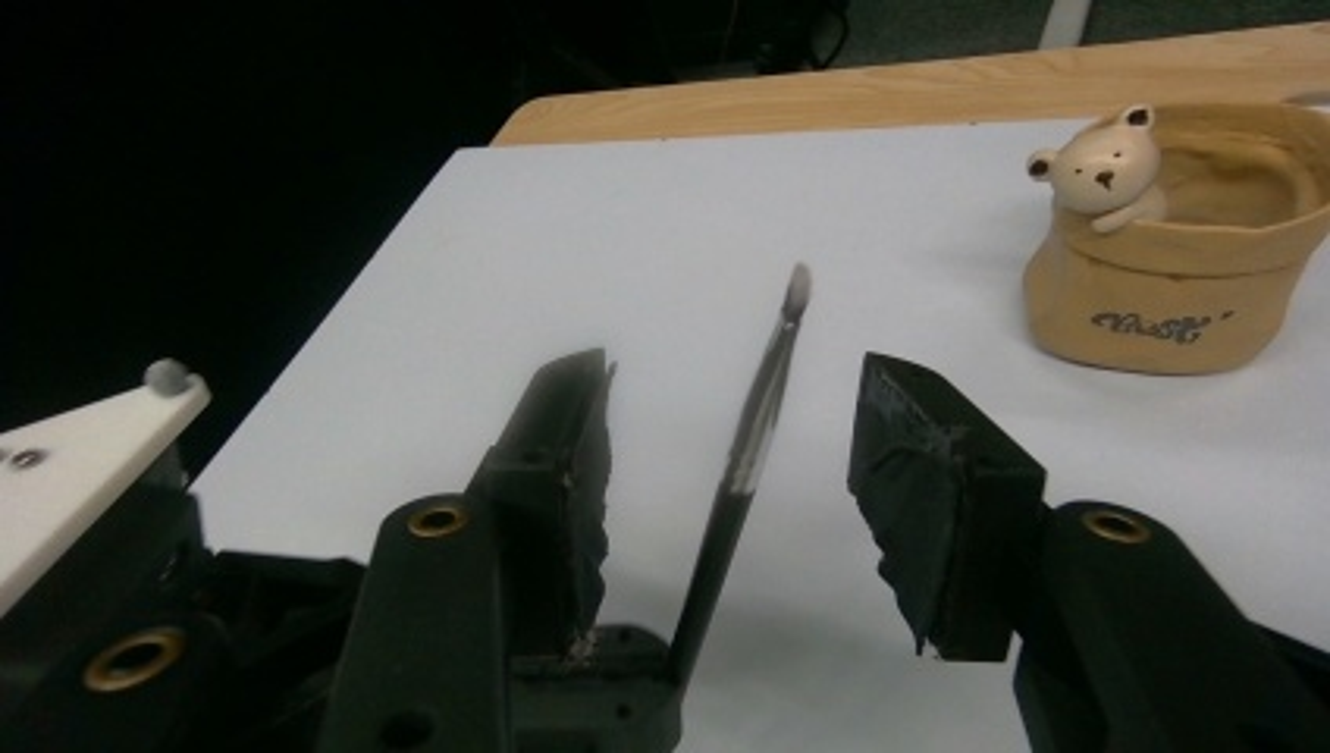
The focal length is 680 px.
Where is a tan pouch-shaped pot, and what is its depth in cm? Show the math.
Pixel: (1155, 299)
Edges: (1177, 108), (1177, 371)
Apparent span = 371 − 108 = 263 px
Physical span ≈ 9.4 cm
Distance = focal length × physical span / apparent span = 680 × 9.4 / 263 = 24.3 cm
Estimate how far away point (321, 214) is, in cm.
108.8
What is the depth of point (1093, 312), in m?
0.24
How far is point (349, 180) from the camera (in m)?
1.14
